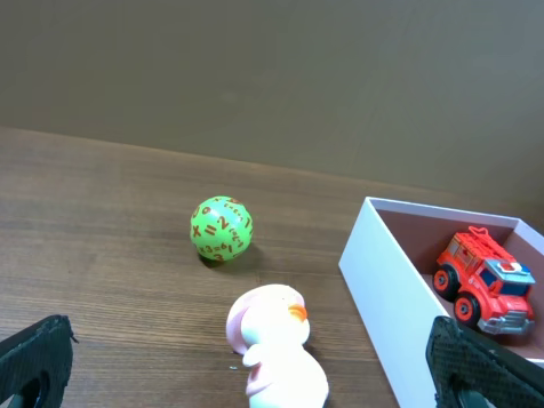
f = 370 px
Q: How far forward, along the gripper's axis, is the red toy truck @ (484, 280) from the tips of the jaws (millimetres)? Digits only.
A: 221
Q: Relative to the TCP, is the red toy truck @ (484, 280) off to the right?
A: Yes
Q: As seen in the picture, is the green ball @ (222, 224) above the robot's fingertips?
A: Yes
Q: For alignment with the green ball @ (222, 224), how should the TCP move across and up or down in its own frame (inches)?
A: 1.1 to the left, then 4.0 down
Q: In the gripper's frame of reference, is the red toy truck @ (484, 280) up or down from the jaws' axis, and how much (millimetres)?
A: 155 down
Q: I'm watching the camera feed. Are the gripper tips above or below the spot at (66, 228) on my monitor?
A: Below
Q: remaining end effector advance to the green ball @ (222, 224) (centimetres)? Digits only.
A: 23.7
